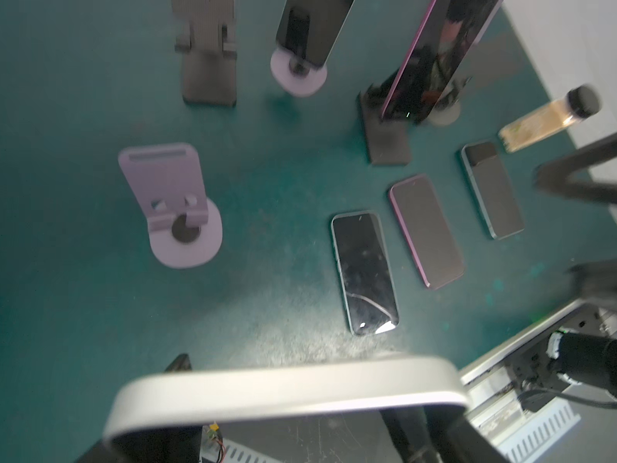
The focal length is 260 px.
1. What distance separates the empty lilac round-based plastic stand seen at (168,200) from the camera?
Approx. 9.2 inches.
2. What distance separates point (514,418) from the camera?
Approx. 15.1 inches.
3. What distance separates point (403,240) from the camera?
Approx. 15.2 inches.
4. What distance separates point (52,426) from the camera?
Approx. 9.3 inches.
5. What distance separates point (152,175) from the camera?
Approx. 8.1 inches.
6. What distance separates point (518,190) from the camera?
Approx. 18.3 inches.
